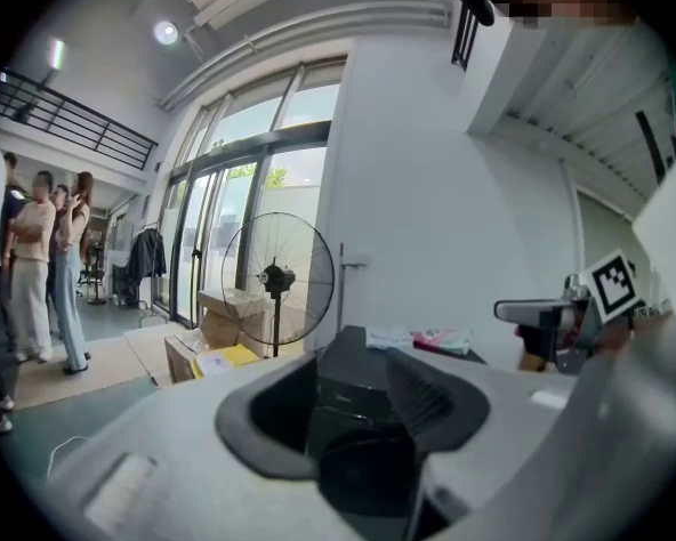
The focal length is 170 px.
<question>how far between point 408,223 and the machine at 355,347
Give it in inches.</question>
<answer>Around 33.9 inches.</answer>
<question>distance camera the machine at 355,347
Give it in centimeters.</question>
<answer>Around 61.7 centimeters.</answer>
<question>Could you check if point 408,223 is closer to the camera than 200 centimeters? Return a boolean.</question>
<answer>True</answer>
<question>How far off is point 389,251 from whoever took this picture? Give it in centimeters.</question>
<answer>Around 110.1 centimeters.</answer>
